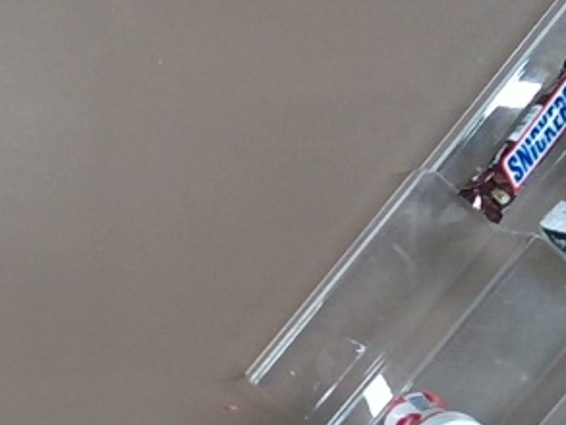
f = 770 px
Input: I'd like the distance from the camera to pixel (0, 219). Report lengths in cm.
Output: 60.2 centimetres
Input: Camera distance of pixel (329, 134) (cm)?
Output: 63.3 centimetres
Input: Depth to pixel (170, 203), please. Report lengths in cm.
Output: 61.8 centimetres
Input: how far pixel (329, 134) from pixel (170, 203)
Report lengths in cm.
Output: 13.8 centimetres
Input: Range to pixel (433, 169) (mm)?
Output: 634 millimetres
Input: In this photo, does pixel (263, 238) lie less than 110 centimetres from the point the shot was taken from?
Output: yes
